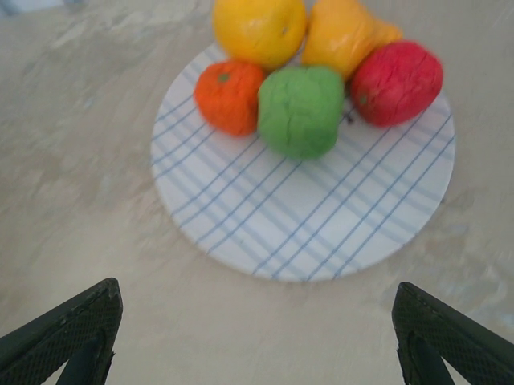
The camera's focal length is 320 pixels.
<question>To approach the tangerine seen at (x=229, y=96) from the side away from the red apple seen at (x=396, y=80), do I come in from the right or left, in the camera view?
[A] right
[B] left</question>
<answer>[B]</answer>
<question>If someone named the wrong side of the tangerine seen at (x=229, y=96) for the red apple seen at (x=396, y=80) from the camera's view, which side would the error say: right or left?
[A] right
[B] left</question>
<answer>[B]</answer>
